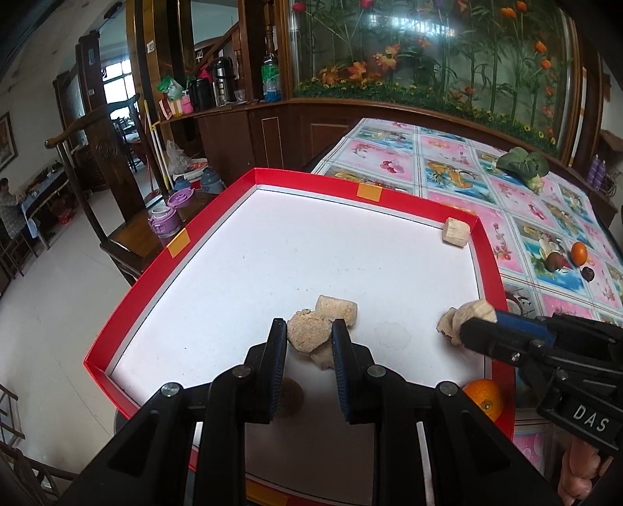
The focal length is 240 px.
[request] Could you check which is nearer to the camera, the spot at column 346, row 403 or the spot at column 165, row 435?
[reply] That's the spot at column 165, row 435.
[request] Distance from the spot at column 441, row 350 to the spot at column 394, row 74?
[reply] About 1408 mm apart.
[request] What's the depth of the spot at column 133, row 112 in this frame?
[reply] Depth: 649 mm.
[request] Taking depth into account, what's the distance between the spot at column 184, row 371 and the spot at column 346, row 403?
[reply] 111 mm
